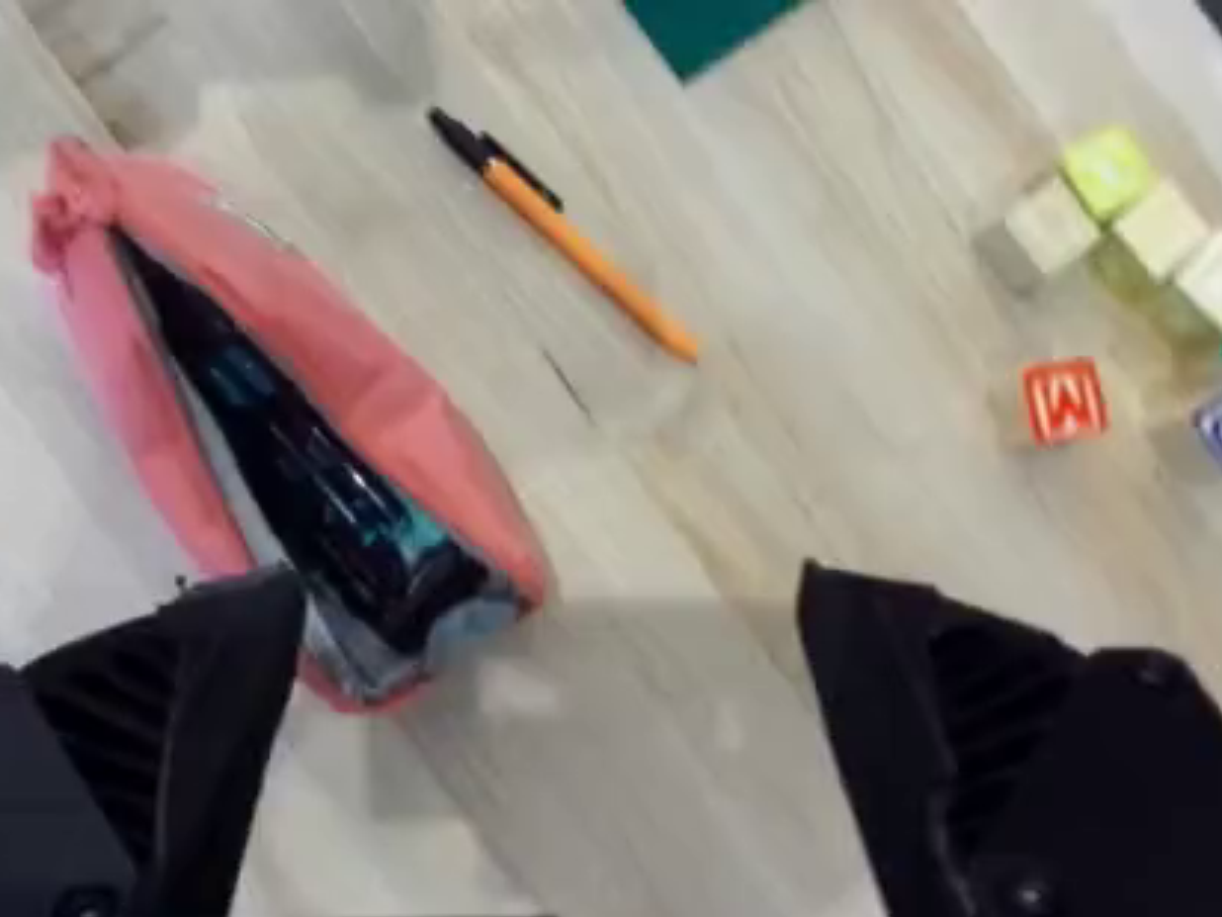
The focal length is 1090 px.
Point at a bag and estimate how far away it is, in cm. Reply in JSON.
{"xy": [339, 372], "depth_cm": 35.1}
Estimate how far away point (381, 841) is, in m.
0.427
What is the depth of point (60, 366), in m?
0.429
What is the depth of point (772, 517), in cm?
44.0
